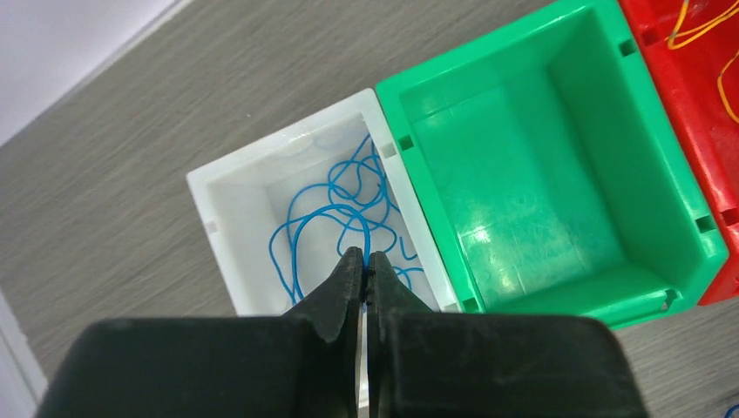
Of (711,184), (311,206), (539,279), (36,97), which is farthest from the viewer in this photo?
(36,97)

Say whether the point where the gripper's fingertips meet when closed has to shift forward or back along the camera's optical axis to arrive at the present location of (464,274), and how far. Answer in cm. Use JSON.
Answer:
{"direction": "forward", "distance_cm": 4.1}

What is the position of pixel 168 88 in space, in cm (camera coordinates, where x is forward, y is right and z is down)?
(30.8, -16.5, -10.1)

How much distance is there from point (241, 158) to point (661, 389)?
30.5 cm

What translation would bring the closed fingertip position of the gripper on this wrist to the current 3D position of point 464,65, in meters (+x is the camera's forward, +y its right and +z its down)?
(0.041, 0.051, -0.092)

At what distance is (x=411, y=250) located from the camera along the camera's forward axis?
0.890ft

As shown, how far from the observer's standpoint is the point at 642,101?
0.17m

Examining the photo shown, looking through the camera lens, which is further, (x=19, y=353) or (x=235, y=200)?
(x=19, y=353)

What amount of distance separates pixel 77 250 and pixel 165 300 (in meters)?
0.10

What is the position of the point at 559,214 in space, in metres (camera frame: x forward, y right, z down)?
(0.253, 0.129, 0.002)

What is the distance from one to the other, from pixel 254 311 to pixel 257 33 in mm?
211

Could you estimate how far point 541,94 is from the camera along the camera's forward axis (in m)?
0.25

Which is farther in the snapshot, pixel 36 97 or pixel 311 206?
pixel 36 97

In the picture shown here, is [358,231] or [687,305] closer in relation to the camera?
[687,305]

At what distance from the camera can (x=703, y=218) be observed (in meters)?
0.17

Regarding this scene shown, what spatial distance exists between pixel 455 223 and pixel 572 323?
0.768 ft

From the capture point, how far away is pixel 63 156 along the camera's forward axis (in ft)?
1.08

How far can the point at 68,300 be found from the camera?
0.33 metres

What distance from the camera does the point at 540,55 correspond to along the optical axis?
217 millimetres

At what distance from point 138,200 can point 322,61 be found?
193 mm

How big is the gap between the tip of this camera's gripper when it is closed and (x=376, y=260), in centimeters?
2.2

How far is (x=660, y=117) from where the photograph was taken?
0.17 m

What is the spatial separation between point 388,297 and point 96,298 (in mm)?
343

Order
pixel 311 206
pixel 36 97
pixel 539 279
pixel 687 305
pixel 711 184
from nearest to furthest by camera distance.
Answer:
1. pixel 711 184
2. pixel 687 305
3. pixel 539 279
4. pixel 311 206
5. pixel 36 97

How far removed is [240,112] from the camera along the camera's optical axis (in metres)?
0.30

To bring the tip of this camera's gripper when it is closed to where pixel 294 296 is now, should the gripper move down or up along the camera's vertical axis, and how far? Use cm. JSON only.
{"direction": "down", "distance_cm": 4.4}

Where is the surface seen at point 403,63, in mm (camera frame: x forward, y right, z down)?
(271, 25, -107)
